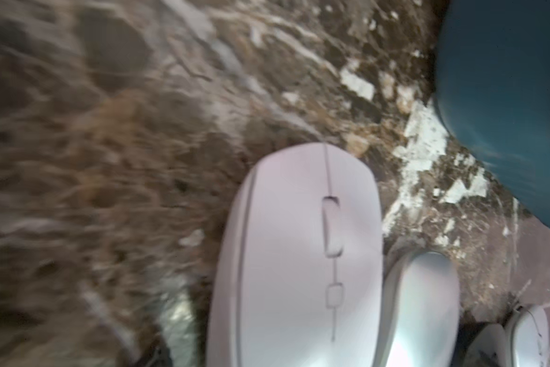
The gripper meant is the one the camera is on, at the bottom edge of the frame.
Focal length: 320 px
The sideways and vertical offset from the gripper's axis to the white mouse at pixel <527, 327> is 166 mm to the right and 115 mm down.
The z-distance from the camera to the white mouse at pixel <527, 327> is 246 mm.
